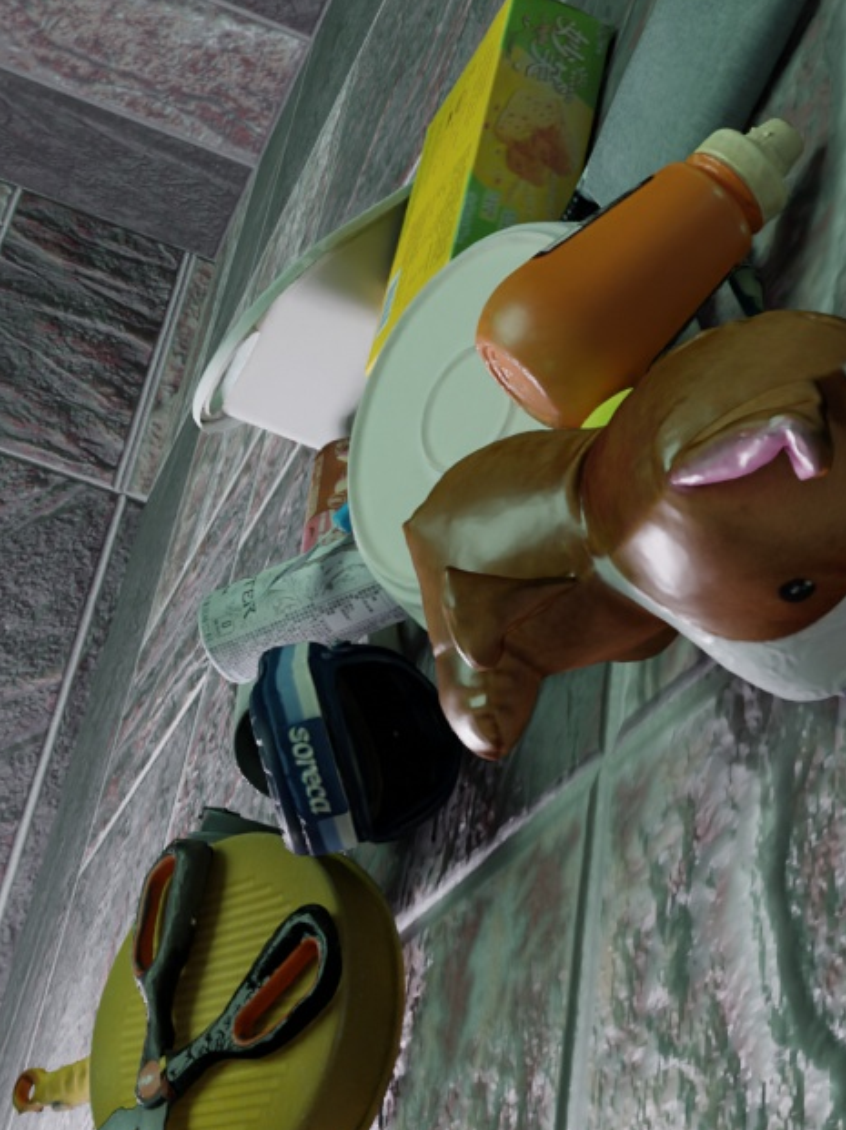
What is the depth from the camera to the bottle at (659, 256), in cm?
65.0
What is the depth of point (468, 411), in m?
0.73
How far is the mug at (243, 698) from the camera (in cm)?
103.8
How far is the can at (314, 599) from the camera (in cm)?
96.9
